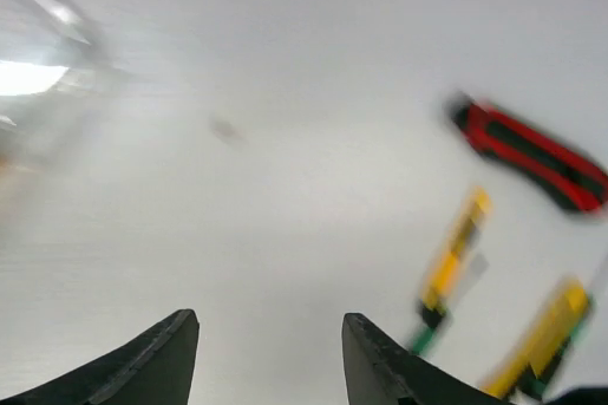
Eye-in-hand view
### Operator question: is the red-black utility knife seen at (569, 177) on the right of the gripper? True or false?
true

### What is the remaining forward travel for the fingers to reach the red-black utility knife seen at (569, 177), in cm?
roughly 17.4cm

